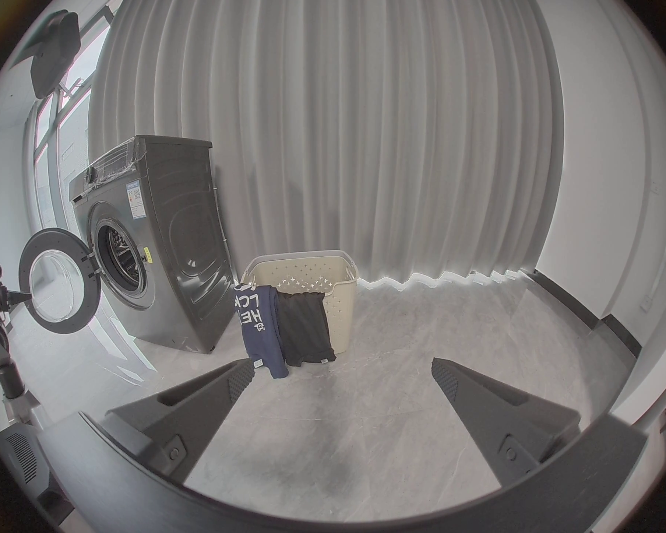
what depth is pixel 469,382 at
66 mm from the camera.
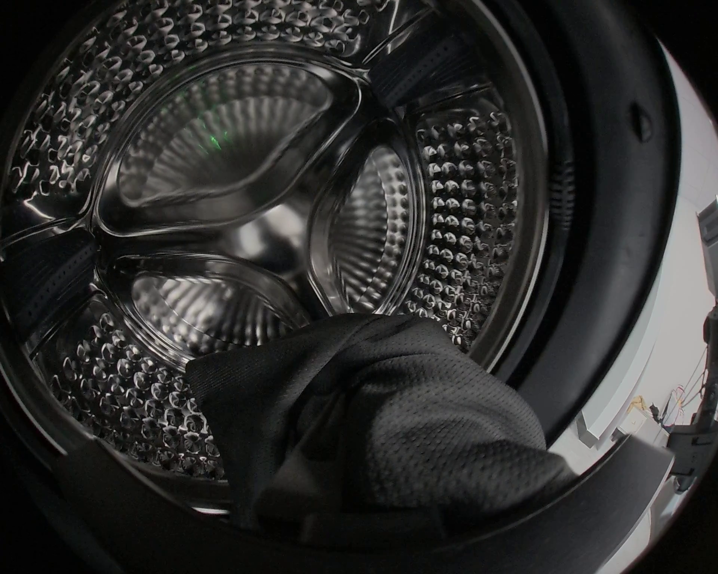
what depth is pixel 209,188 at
168 mm from the camera.
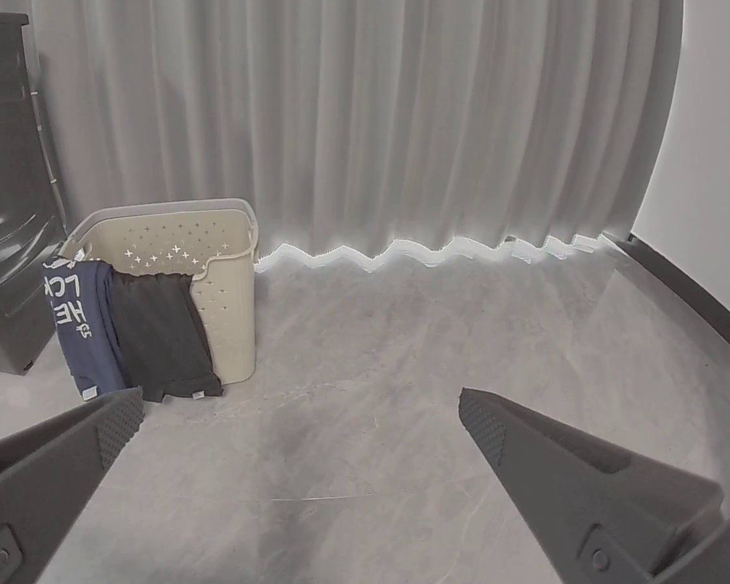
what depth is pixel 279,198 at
1008 mm from the camera.
